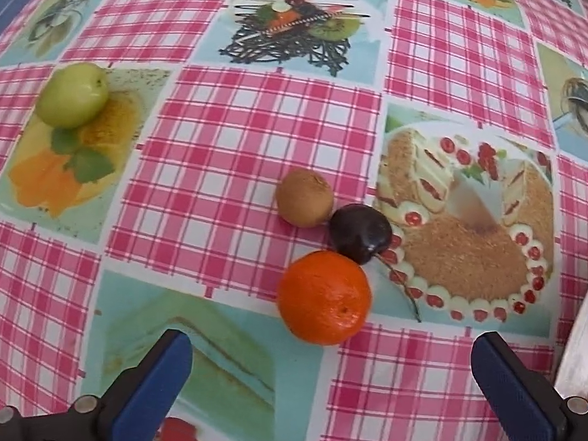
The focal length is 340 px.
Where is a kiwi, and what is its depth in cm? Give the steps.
Pixel: (304, 196)
Edge pixels: (279, 181), (329, 217)
Apparent size = √((329 - 279)² + (217 - 181)²) = 62 px
Actual size ≈ 2.6 cm
Depth = focal length × actual size / apparent size = 340 × 2.6 / 62 = 14.3 cm
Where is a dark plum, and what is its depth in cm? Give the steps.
Pixel: (359, 232)
Edge pixels: (331, 215), (386, 249)
Apparent size = √((386 - 331)² + (249 - 215)²) = 65 px
Actual size ≈ 2.7 cm
Depth = focal length × actual size / apparent size = 340 × 2.7 / 65 = 14.1 cm
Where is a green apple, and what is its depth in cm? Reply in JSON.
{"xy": [73, 94], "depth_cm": 13.3}
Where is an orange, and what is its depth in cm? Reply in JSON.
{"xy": [324, 296], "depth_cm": 11.7}
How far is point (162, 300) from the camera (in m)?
0.138
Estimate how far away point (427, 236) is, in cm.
15.9
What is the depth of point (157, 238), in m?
0.145
